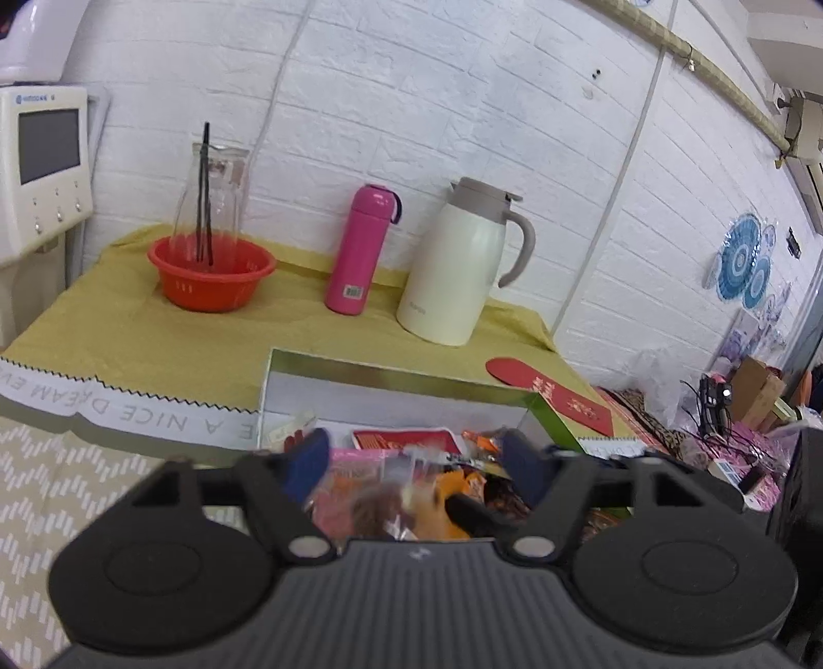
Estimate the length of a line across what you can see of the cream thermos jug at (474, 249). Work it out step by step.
True span ≈ 26.1 cm
Edge pixels: (430, 340), (504, 191)
Span in pixels = √((504 − 430)² + (340 − 191)²) = 166 px
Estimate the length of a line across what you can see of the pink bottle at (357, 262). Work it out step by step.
True span ≈ 20.3 cm
Edge pixels: (341, 313), (383, 186)
Span in pixels = √((383 − 341)² + (313 − 186)²) = 134 px
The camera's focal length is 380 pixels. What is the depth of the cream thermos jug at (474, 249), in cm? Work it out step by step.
Depth = focal length × true span ÷ span in pixels = 380 × 26.1 ÷ 166 = 59.7 cm
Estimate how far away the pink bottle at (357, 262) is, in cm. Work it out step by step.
Depth = focal length × true span ÷ span in pixels = 380 × 20.3 ÷ 134 = 57.6 cm
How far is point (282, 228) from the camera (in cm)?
57.2
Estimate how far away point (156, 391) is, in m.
0.288
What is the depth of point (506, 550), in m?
0.059
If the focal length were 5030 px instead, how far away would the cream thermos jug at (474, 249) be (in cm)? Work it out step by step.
Depth = focal length × true span ÷ span in pixels = 5030 × 26.1 ÷ 166 = 790.9 cm
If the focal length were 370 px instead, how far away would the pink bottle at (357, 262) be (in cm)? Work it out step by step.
Depth = focal length × true span ÷ span in pixels = 370 × 20.3 ÷ 134 = 56.1 cm
